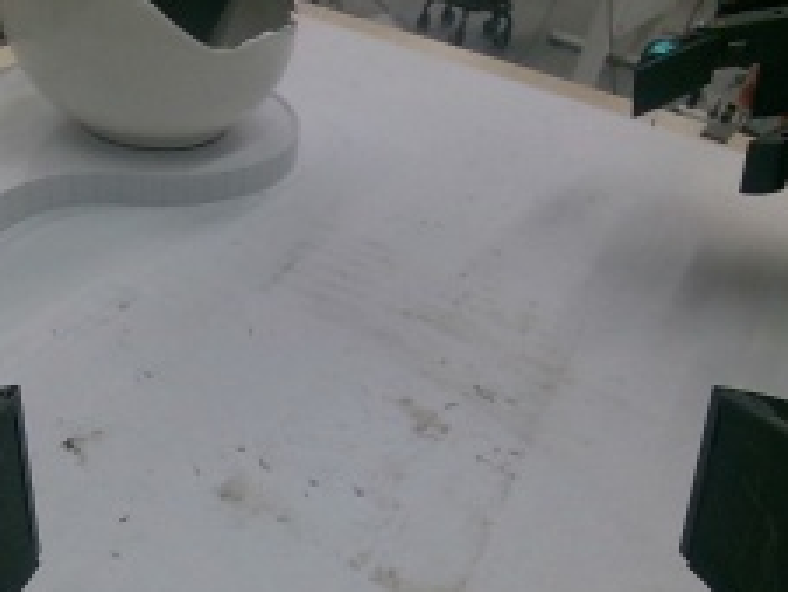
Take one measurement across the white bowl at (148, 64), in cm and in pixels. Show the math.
Actual size ≈ 11.3 cm
Edges: (26, 70), (281, 70)
Size in the image = 281 − 26 = 255 px
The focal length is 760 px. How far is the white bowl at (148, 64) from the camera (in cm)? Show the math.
Distance from the camera = focal length × actual size / size in the image = 760 × 11.3 / 255 = 33.7 cm
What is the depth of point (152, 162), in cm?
35.2
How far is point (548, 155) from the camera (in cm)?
47.1
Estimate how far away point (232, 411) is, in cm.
25.2
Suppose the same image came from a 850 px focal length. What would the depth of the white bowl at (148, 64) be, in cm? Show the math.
Distance from the camera = focal length × actual size / size in the image = 850 × 11.3 / 255 = 37.7 cm
